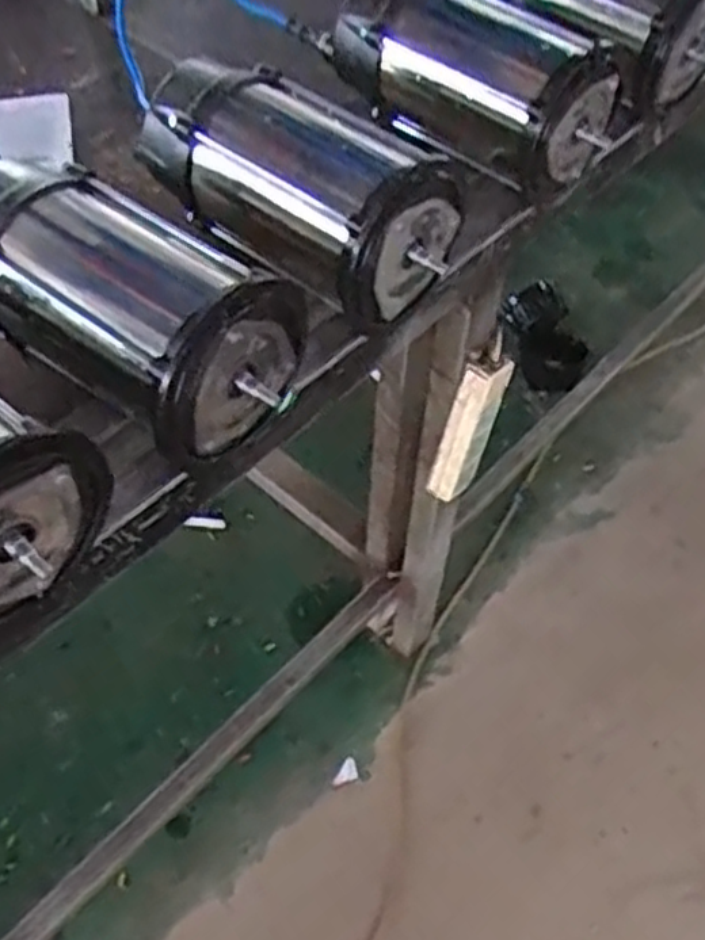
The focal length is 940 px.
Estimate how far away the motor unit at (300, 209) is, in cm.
74.7
